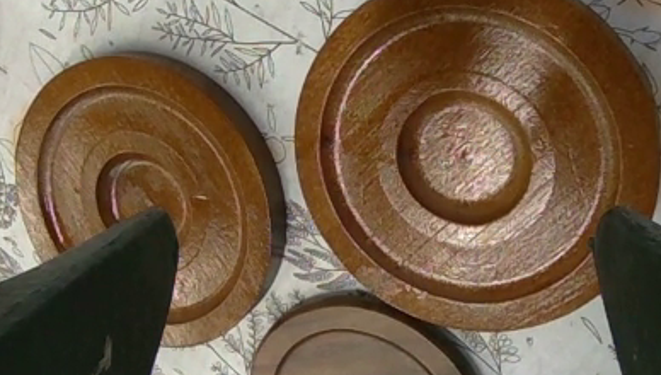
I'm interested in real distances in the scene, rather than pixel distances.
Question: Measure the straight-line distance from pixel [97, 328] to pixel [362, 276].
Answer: 13.6 centimetres.

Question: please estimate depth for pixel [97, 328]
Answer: 11.4 centimetres.

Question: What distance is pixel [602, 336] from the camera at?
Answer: 22.5 centimetres.

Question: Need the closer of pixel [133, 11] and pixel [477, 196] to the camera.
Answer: Pixel [477, 196].

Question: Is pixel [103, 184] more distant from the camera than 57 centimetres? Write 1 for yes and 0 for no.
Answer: 0

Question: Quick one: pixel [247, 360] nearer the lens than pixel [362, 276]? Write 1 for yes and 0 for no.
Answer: 0

